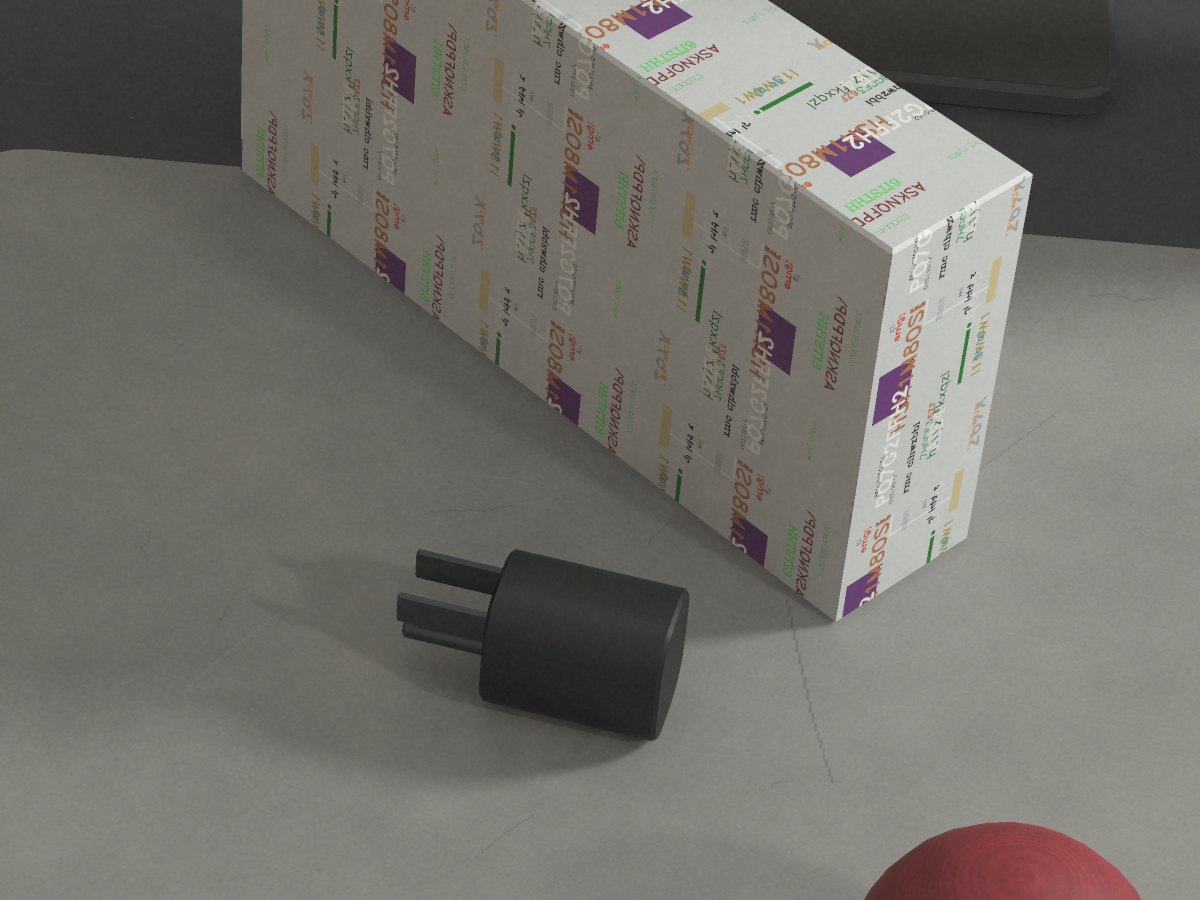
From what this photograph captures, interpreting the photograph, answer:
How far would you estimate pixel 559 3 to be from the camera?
782mm

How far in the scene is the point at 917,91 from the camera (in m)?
0.925

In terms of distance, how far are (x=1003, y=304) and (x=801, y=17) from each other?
183 mm

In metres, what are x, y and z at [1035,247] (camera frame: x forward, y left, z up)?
(0.891, -0.098, 0.045)

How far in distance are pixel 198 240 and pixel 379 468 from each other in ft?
0.273

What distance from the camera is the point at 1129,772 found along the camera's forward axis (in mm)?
771

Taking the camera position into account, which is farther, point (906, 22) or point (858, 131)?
point (906, 22)

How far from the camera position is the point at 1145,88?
94.0 centimetres

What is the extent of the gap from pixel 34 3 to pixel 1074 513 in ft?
0.925

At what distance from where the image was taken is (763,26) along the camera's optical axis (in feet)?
2.563

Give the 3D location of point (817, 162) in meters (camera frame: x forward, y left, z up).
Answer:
(0.750, -0.041, 0.054)

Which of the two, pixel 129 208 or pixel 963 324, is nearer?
pixel 963 324

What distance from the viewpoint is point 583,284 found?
81.0 centimetres

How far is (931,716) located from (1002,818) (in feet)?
0.095

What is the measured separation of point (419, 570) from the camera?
2.533 feet

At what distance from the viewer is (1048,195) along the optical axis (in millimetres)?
906

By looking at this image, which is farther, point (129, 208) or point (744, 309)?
point (129, 208)
